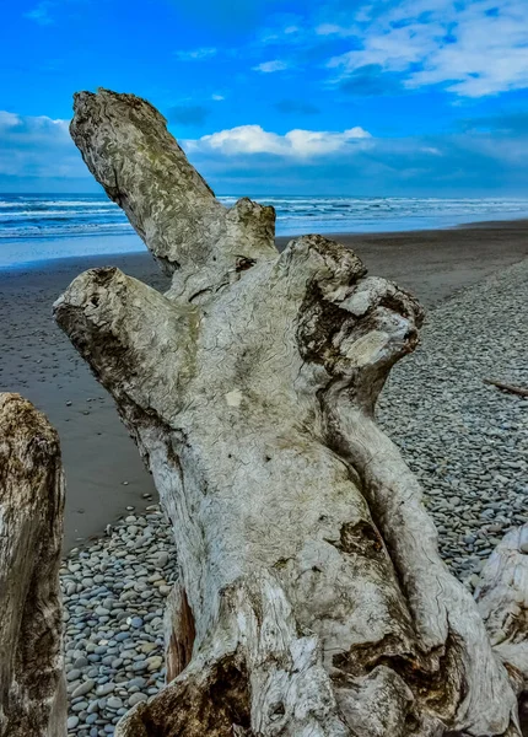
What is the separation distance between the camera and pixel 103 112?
15.4 feet

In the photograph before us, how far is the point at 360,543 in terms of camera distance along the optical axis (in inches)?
98.8

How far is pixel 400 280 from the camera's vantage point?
55.6 ft

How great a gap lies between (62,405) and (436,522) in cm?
481

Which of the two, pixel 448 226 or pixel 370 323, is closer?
pixel 370 323

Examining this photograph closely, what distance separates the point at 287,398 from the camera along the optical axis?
3131mm

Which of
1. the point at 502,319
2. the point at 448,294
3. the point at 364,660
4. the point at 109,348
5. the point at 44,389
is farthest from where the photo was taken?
the point at 448,294

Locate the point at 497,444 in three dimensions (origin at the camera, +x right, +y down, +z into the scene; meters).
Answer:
(2.21, 0.71, 5.89)

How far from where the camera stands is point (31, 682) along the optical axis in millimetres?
1658

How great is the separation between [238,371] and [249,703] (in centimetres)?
162

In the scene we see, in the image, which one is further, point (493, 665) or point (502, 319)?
point (502, 319)

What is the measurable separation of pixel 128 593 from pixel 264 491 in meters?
1.88

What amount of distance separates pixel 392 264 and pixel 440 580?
1874 cm

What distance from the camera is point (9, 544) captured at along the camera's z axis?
1567mm

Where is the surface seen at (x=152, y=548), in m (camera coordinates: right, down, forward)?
(-0.81, 1.32, 4.57)

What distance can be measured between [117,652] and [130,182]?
3.12 m

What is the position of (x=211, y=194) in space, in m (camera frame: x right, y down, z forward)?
(-0.39, -1.30, 4.66)

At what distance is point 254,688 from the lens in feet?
6.22

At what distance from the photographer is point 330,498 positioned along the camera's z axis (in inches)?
103

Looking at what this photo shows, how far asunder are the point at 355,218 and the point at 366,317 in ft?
153

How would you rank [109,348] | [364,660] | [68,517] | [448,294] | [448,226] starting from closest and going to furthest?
1. [364,660]
2. [109,348]
3. [68,517]
4. [448,294]
5. [448,226]

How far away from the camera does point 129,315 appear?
311cm

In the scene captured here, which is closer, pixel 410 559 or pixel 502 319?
pixel 410 559
